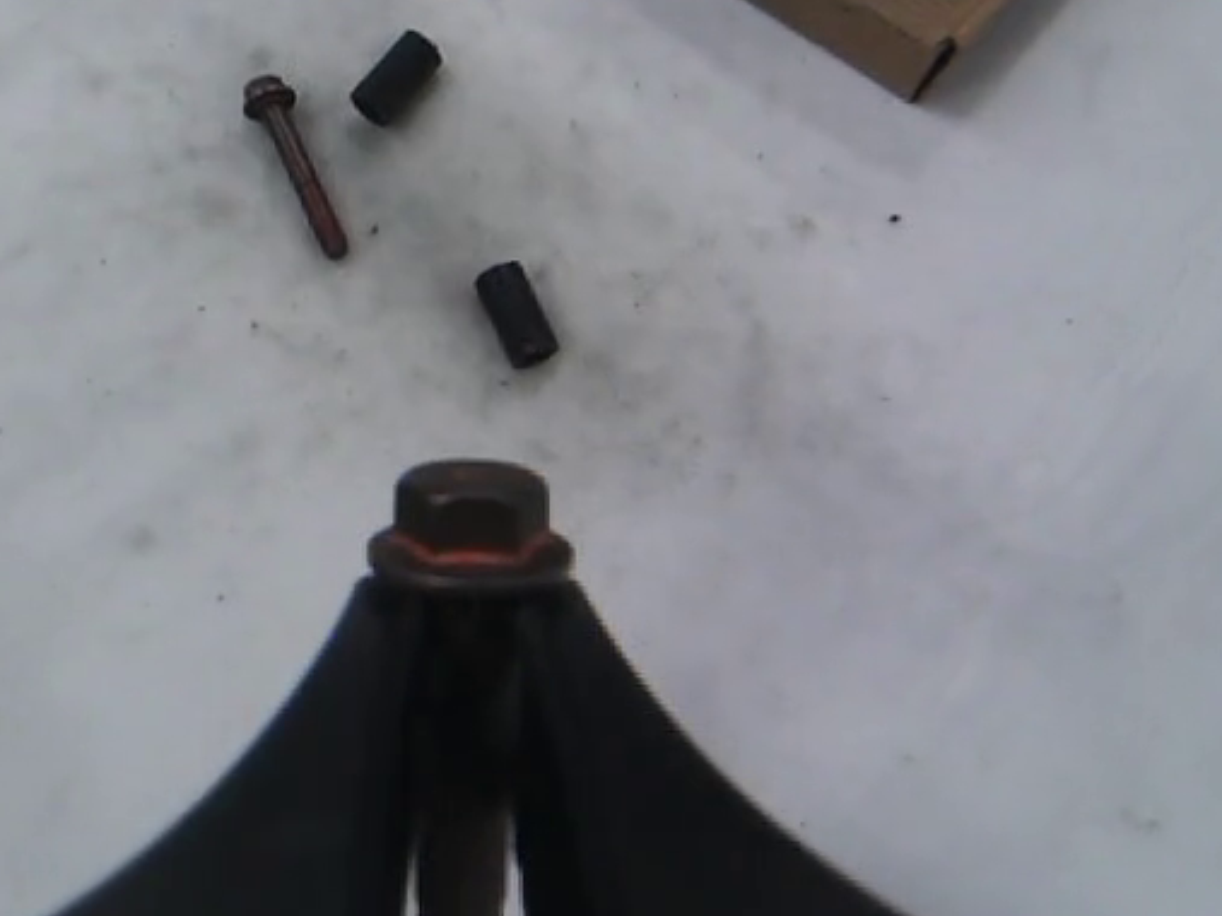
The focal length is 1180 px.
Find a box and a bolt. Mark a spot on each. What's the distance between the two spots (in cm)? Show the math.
Box: pixel (902, 8), depth ≈ 44.3 cm
Bolt: pixel (266, 97), depth ≈ 43.5 cm
Offset in the image plane ≈ 23.8 cm
Depth offset = 44.3 − 43.5 = 0.8 cm
Distance = √(offset in the image plane² + depth offset²) = √(23.8² + 0.8²) = 23.8 cm
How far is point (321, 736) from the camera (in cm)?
8.5
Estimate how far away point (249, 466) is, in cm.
40.4
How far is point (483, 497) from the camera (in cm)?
11.7
